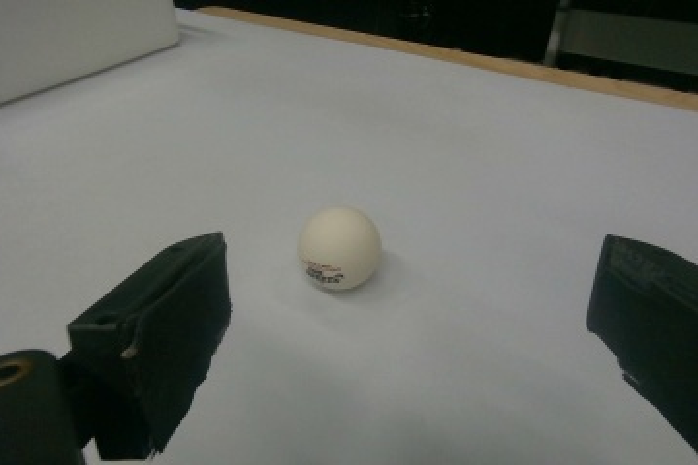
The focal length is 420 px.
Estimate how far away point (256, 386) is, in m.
0.172
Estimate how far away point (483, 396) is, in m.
0.170
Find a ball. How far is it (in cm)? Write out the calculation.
Position in the image: (340, 241)
Edges: (299, 248), (380, 248)
Apparent span = 380 − 299 = 81 px
Real span ≈ 3.8 cm
Depth = focal length × real span ÷ apparent span = 420 × 3.8 ÷ 81 = 19.7 cm
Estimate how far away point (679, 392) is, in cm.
6.9
